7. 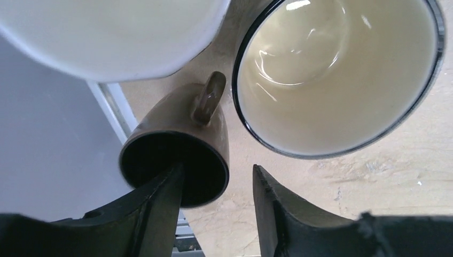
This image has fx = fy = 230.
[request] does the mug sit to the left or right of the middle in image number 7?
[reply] Right
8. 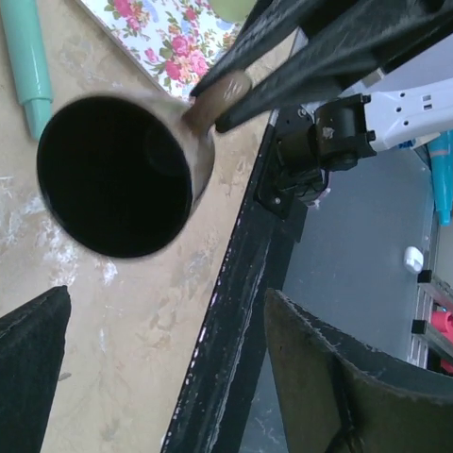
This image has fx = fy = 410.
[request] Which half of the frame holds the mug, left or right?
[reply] Left
